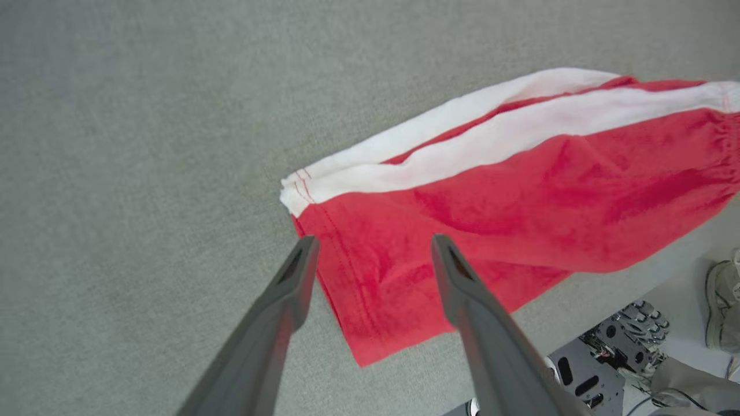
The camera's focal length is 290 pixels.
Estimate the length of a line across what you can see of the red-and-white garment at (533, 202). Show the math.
Real size ≈ 14.8 cm
Opposite edges: (489, 86), (563, 279)
Size in pixels = √((563 - 489)² + (279 - 86)²) = 207 px
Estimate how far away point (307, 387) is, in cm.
18.5
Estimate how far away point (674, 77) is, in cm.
22.6
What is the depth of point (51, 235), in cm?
15.8
